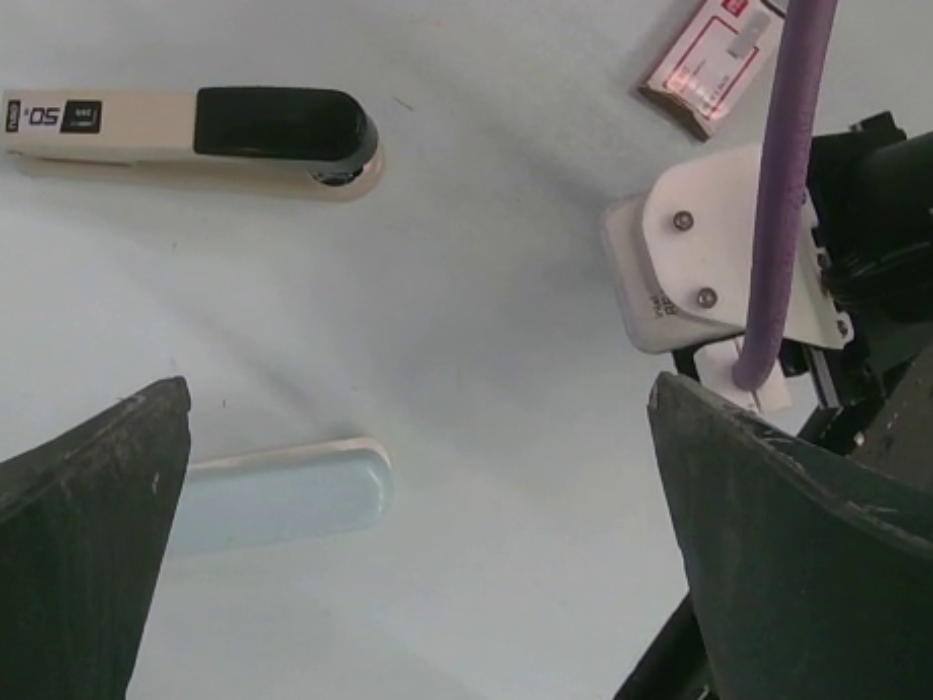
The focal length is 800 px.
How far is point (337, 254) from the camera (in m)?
0.342
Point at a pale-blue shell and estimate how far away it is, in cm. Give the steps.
Position in the image: (278, 496)
Edges: (269, 451), (283, 541)
Size in the image = sqrt((283 - 269)^2 + (541 - 451)^2) = 91 px
True size: about 3.6 cm
Distance = focal length * true size / size in the image = 800 * 3.6 / 91 = 31.6 cm
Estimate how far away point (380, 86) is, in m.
0.349
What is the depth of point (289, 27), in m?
0.346
